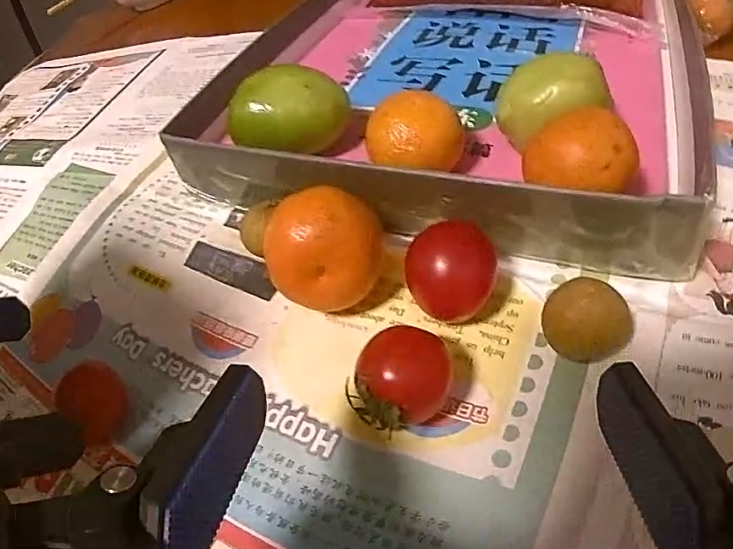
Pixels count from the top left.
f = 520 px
**After rotating the frame by 180°, which direction from the brighter orange at (324, 240), left or right, would you look to find the tomato at (452, 259)?**
left

**Putting the brighter orange at (324, 240) and the tomato at (452, 259) in a lunchbox without changing their sideways order in the image, on which side does the tomato at (452, 259) end up: left or right?**
right

